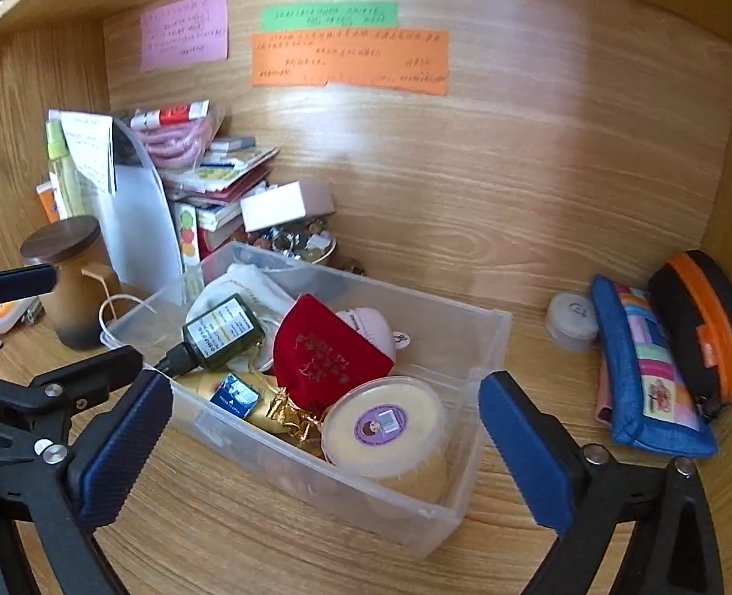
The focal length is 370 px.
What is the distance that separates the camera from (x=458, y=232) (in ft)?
1.236

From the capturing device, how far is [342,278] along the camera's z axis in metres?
0.298

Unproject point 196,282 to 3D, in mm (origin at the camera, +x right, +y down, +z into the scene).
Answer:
(-147, -11, 297)

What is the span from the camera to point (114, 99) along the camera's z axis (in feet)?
1.269

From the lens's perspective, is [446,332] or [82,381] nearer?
[82,381]

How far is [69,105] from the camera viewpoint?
325 millimetres

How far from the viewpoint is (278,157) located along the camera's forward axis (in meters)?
0.387

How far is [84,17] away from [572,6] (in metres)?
0.562

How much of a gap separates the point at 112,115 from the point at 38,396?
470 mm

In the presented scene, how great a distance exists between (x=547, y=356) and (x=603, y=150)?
0.678 ft

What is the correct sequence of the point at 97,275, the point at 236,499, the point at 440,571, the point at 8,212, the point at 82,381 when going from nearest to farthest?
the point at 82,381 → the point at 440,571 → the point at 236,499 → the point at 97,275 → the point at 8,212

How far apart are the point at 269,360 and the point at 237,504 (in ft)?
0.378

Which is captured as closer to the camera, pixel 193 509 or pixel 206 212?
pixel 193 509

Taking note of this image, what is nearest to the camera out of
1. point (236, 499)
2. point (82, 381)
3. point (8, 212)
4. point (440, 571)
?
point (82, 381)

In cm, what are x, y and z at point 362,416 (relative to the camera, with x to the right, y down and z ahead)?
(-0.1, 6.6, 19.7)

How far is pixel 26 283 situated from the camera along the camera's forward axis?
0.485 ft

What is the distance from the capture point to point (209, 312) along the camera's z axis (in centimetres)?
25.5

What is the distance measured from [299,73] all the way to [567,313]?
1.213ft

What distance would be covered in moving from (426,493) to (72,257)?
1.047 feet

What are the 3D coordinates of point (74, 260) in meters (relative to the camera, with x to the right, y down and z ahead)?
(-0.249, -0.028, 0.244)

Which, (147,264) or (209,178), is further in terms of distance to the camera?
(147,264)

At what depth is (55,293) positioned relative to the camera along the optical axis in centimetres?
24.4

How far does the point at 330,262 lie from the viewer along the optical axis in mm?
391
